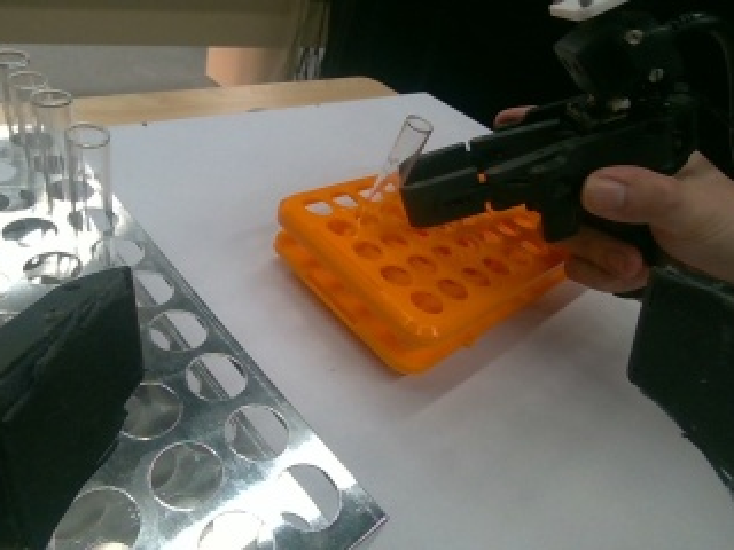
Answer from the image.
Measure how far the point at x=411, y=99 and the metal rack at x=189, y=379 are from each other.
~0.565 metres
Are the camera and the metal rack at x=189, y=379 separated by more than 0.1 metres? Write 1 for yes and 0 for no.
1
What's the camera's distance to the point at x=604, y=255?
~0.275 metres
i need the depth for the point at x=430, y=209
~0.260 metres
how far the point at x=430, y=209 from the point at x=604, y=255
~0.098 metres
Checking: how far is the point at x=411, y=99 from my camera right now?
~0.640 metres
